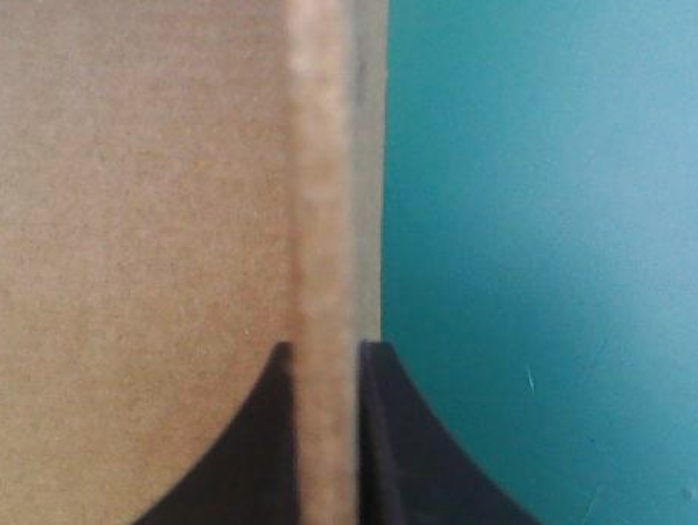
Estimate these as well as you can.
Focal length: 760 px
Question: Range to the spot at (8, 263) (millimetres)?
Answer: Approximately 176 millimetres.

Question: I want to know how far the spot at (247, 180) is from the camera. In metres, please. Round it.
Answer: Close to 0.16 metres.

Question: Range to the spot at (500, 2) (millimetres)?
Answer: 388 millimetres.

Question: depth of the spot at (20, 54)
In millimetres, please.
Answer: Looks like 162 millimetres.

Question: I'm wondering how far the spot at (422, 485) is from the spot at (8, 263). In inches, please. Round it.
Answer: The distance is about 5 inches.

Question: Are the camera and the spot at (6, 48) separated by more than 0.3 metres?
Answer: no

